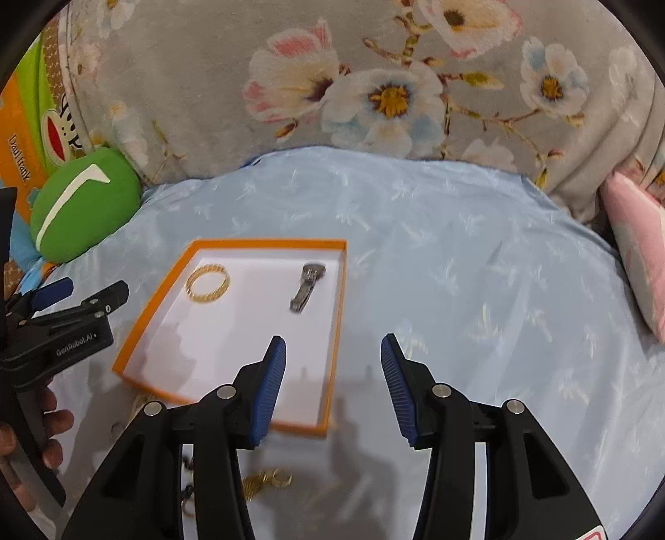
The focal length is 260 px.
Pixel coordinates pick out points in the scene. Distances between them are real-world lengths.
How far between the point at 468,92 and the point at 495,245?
267 millimetres

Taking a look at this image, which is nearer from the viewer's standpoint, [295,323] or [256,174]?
[295,323]

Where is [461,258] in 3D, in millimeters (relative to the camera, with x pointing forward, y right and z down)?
(295, 160, -26)

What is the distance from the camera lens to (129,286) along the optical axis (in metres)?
0.295

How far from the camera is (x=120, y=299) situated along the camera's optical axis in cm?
14.7

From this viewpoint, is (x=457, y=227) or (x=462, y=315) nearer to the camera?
(x=462, y=315)

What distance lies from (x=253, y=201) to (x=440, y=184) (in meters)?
0.316

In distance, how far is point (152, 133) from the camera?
398 mm

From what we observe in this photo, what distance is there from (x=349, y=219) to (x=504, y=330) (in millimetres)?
252

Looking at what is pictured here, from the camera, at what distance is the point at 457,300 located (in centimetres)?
25.7

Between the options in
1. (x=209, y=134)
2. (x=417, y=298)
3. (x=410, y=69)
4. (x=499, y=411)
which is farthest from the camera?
(x=209, y=134)

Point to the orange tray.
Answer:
[332,353]

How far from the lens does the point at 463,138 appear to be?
382 millimetres

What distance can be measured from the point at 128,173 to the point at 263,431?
2.304ft

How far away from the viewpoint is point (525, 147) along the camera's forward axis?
13.53 inches

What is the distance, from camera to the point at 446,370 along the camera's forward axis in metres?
0.201

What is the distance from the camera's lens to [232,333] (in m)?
0.240

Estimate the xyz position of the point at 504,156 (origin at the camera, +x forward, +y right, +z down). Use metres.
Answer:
(0.380, 0.332, -0.240)
